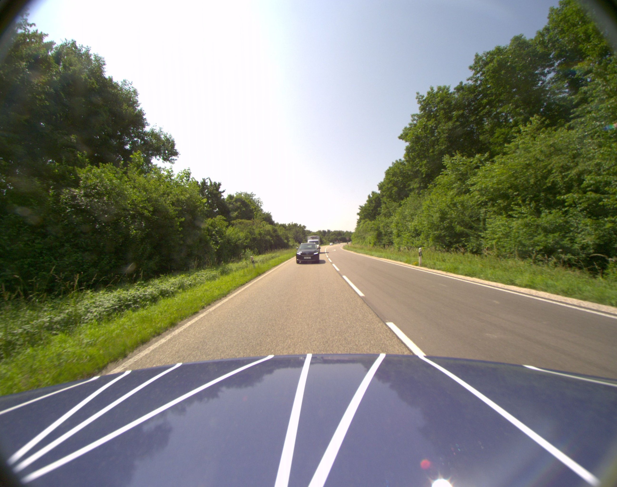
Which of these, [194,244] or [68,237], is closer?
[68,237]

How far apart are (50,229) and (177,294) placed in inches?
169

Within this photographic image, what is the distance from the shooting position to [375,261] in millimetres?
17465

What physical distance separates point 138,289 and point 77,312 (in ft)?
7.93

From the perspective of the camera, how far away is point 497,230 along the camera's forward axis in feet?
38.8

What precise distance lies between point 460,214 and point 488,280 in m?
10.1

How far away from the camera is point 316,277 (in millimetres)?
10714

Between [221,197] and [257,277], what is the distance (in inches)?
1026

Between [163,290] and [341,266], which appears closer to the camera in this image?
[163,290]

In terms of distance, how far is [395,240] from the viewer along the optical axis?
30.2 meters

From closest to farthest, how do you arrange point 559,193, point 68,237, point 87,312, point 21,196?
1. point 87,312
2. point 21,196
3. point 68,237
4. point 559,193

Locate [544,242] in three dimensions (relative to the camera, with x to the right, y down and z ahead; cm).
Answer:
(958, -15, 884)

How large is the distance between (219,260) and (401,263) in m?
14.5

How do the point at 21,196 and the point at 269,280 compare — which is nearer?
the point at 21,196

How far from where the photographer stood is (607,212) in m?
9.40

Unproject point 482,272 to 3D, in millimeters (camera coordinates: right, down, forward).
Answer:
(6973, 1056, 8758)

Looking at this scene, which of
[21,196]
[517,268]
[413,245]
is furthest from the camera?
[413,245]

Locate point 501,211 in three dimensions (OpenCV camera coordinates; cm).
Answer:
(1142, -206, 1286)

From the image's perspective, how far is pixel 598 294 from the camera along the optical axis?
5354mm

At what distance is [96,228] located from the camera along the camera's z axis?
8.20 meters

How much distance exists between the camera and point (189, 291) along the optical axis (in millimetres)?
8172

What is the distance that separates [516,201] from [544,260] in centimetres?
367

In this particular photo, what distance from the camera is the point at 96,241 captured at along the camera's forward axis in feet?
28.2
